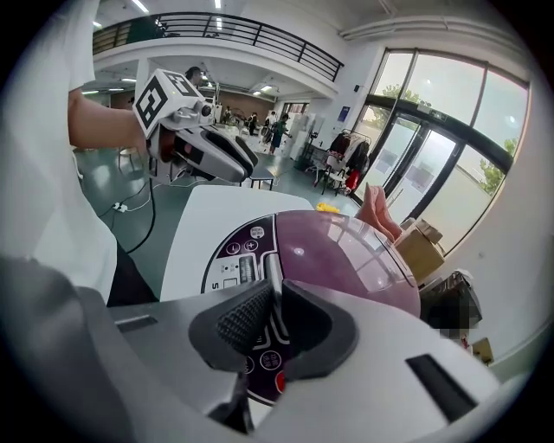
The camera sees the point at [284, 150] at a depth of 16.2 ft.
The camera sees the point at [176, 293] at a depth of 0.8 ft.
The camera sees the point at [357, 191] at a depth of 10.4 ft.
